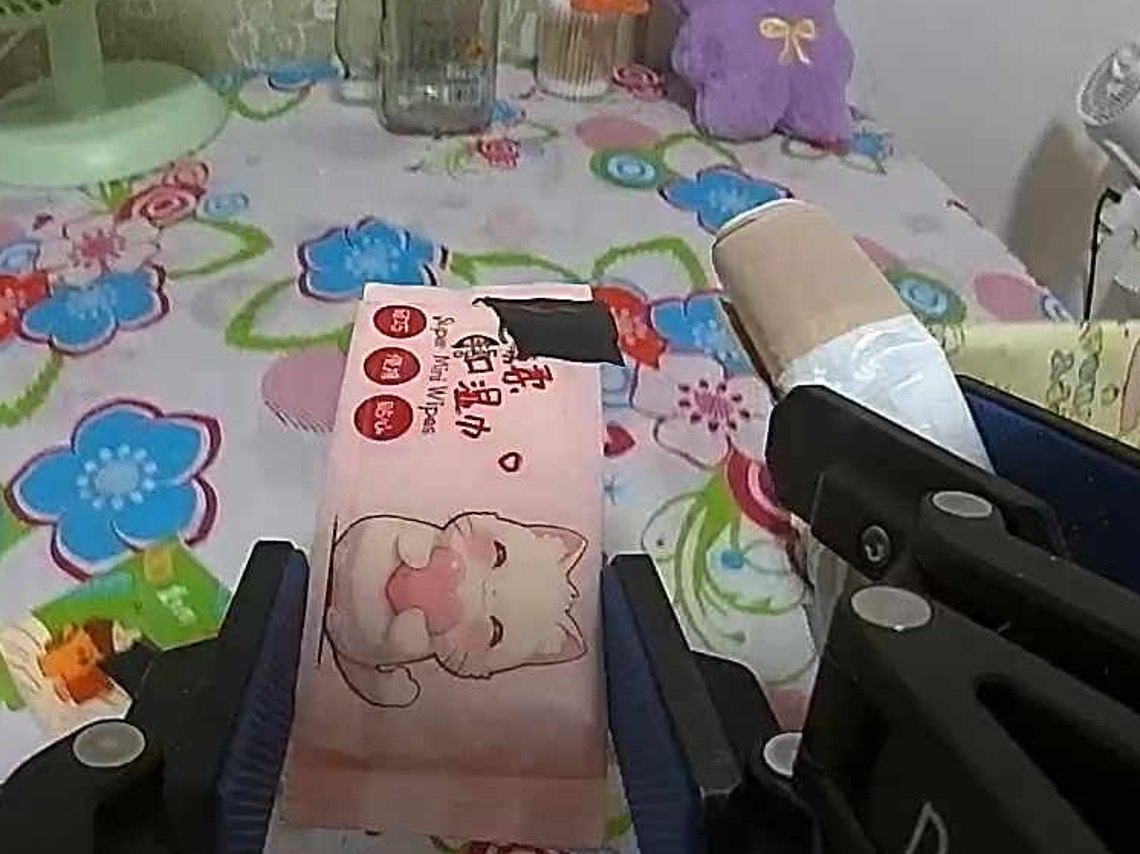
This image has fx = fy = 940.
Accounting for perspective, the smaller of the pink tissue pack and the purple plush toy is the pink tissue pack.
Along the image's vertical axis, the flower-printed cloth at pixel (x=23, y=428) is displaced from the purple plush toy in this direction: down.
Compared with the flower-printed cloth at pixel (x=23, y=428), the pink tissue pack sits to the right in the photo.
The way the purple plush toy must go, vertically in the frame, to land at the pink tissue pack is down.
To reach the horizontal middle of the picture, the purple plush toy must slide left.
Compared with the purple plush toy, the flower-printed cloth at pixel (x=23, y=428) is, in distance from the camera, closer.
